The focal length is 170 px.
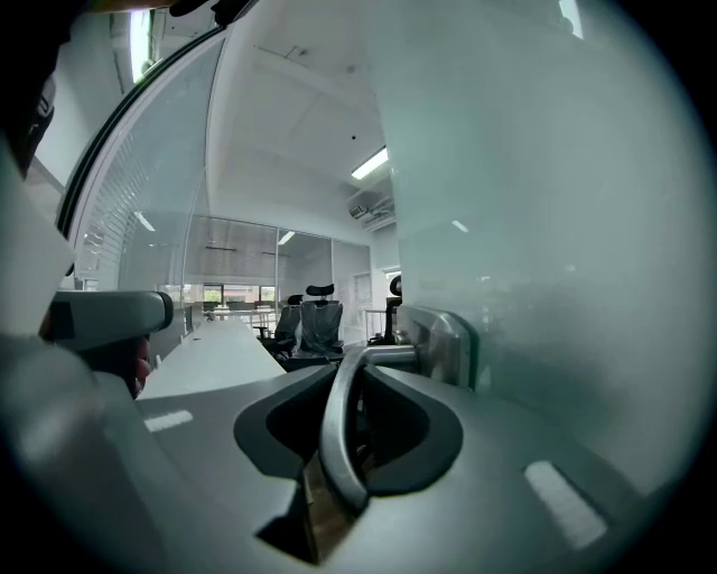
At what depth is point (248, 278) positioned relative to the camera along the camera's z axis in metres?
2.779

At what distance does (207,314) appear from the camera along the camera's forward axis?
2.371m

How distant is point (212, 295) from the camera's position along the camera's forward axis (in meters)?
2.464

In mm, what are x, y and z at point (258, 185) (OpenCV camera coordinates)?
(-1884, -1901, 2740)

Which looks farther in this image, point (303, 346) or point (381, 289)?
point (381, 289)

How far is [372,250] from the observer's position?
469.2cm

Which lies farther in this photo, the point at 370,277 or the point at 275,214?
the point at 370,277

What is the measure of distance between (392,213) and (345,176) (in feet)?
4.695

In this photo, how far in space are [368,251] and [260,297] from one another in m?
2.931

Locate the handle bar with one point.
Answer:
(340,432)

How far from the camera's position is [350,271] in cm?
413.0

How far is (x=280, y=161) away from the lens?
2.922 m

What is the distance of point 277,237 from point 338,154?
205.0cm

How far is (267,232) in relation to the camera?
2.965m

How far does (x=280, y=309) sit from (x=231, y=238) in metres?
1.610

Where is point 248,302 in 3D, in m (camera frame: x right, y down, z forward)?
(-1.983, 0.334, 2.810)

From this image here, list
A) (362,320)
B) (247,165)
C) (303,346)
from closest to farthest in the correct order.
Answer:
(303,346) → (247,165) → (362,320)

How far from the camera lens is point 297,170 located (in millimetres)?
3219
